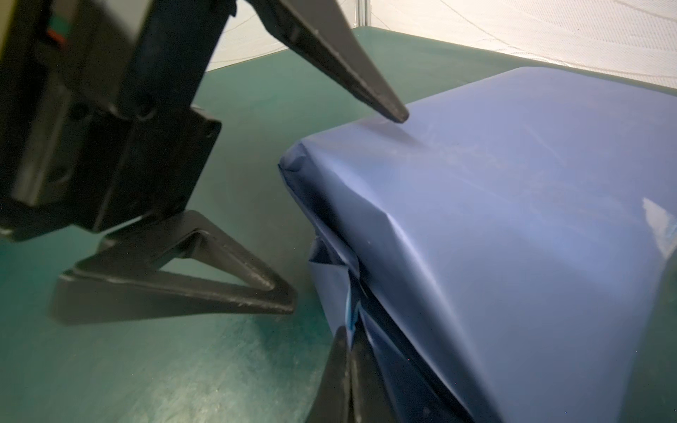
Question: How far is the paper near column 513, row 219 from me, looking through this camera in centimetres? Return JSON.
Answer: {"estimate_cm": 8.3}

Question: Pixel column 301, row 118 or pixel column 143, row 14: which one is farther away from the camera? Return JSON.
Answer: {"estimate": "pixel column 301, row 118"}

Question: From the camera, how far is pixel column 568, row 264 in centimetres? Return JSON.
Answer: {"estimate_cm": 7.3}

